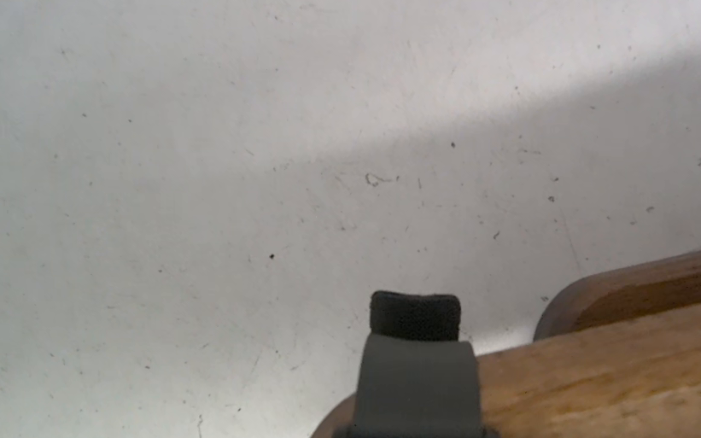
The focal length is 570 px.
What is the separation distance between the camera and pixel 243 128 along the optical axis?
0.183 m

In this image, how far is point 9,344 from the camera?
0.175 m

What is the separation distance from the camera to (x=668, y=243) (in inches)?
7.70

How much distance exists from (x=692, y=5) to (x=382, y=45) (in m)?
0.114

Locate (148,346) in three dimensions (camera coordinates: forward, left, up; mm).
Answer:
(178, 60, -36)

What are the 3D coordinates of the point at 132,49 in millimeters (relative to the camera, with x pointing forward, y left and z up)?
(180, 64, 47)

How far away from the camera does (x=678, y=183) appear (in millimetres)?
197

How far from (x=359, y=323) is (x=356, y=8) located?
0.094 metres

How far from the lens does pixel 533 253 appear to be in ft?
0.625

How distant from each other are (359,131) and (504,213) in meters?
0.055

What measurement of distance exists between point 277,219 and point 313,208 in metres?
0.012

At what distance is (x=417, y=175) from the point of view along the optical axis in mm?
187

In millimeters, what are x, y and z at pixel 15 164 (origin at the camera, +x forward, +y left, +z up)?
(176, 95, 14)

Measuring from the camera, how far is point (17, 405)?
174 millimetres

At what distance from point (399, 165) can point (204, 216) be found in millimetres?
63

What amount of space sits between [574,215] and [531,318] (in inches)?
1.43

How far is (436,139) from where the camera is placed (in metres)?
0.188

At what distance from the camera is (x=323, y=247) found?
0.603ft
